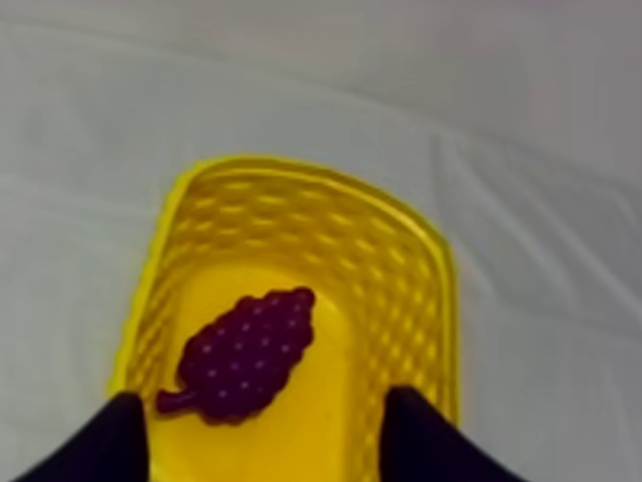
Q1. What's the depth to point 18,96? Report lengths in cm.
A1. 48.1 centimeters

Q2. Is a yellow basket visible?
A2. yes

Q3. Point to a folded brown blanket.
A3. folded brown blanket not visible

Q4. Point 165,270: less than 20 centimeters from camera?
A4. no

